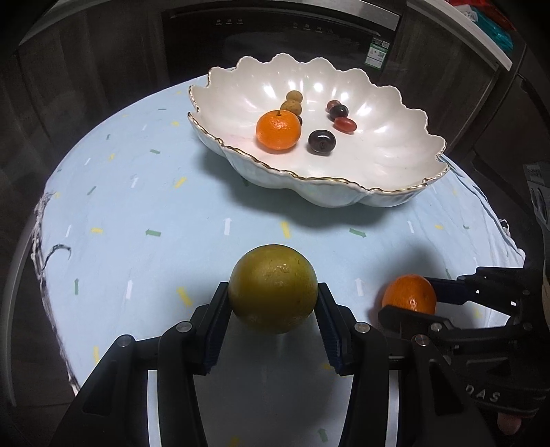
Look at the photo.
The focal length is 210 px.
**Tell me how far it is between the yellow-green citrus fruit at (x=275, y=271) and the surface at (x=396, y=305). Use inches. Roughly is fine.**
4

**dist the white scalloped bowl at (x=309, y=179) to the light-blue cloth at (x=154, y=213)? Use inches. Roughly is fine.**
5

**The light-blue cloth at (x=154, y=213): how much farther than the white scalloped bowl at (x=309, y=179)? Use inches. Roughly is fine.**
2

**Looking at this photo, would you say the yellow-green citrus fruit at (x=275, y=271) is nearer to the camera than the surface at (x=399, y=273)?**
yes

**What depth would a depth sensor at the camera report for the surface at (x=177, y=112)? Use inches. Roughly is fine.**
10

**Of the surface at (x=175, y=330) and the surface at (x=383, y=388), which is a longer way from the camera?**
surface at (x=175, y=330)

